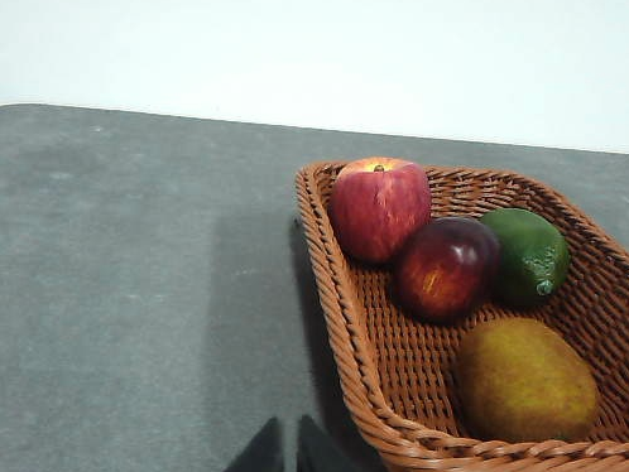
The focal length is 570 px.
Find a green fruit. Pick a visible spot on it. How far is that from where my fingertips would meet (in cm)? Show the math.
Where the fingertips would meet: pixel (295, 433), depth ≈ 12.3 cm
Green fruit: pixel (536, 258), depth ≈ 34.7 cm
Ahead = object depth − fingertip depth = 34.7 − 12.3 = 22.4 cm
Right of the fingertips ≈ 14.6 cm
Down from the fingertips ≈ -5.2 cm
Distance = √(ahead² + right² + down²) = √(22.4² + 14.6² + (-5.2)²) = 27.2 cm
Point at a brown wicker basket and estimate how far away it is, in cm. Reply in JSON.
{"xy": [623, 319], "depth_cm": 32.2}
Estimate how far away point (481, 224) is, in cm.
34.2
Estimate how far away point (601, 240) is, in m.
0.358
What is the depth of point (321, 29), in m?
0.648
